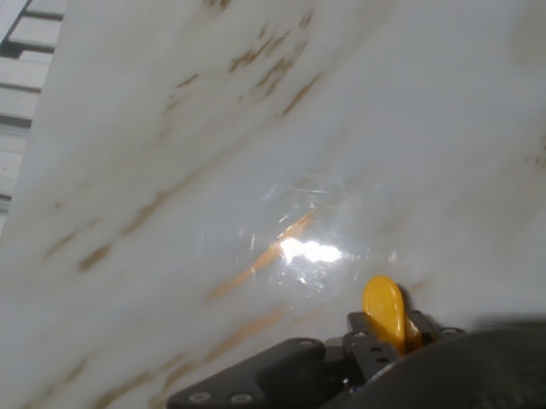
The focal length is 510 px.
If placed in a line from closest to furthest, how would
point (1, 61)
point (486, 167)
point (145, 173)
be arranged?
point (486, 167)
point (145, 173)
point (1, 61)

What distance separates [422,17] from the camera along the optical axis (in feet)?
0.863

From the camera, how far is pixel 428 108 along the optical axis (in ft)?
0.834

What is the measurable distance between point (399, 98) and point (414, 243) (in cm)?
7.4

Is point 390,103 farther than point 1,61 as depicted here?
No

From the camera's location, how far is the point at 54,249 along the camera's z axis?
286 mm

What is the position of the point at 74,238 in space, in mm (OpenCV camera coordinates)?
(-107, 18, 284)

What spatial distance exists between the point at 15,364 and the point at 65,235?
0.072 metres

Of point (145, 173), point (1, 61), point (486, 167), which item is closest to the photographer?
point (486, 167)

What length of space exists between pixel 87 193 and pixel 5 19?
124 millimetres

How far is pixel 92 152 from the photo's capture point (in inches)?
11.45

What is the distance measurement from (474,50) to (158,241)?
18.9 centimetres

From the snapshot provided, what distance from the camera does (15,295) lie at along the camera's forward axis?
0.286 meters

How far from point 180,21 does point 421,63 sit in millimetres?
135

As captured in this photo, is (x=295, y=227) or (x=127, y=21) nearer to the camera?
(x=295, y=227)

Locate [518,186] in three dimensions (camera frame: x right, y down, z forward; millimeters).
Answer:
(116, -8, 238)

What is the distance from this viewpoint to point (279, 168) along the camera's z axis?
266 mm

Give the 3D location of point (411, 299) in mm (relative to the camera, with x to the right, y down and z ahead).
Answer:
(65, 45, 240)

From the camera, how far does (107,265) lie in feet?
0.910

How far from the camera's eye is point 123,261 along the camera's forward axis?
0.905 feet

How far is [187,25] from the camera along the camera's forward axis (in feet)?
0.957

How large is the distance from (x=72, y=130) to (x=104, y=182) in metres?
0.037

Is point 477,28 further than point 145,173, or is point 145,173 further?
point 145,173
